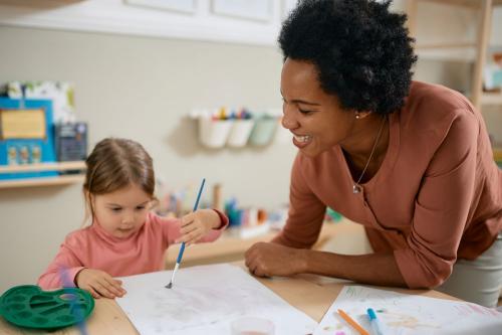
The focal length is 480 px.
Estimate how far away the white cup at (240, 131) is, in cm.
220.7
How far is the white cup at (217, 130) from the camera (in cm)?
213.1
